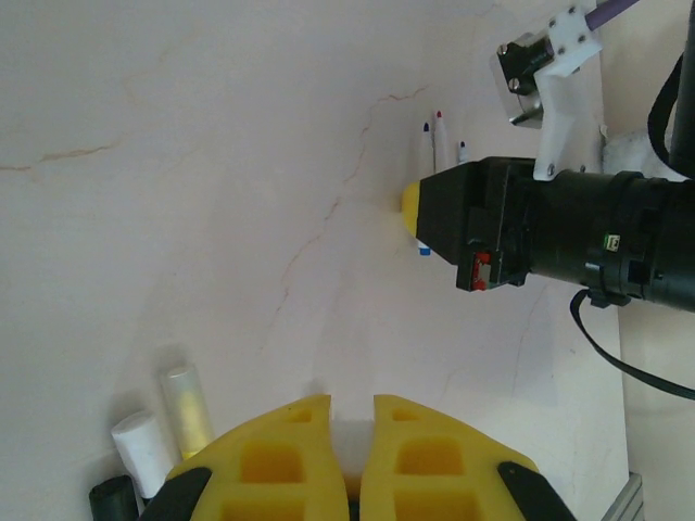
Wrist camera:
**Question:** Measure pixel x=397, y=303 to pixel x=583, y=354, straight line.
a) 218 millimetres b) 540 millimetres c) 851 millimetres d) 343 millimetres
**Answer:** d

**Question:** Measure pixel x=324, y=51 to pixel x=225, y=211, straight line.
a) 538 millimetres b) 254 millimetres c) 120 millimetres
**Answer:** c

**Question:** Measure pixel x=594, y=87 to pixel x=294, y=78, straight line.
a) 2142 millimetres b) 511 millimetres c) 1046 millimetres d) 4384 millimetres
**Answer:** b

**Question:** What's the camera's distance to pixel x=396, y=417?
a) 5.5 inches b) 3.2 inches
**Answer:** b

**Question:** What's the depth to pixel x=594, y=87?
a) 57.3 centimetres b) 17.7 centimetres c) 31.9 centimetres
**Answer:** a

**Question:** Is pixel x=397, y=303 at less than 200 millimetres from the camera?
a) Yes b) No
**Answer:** b

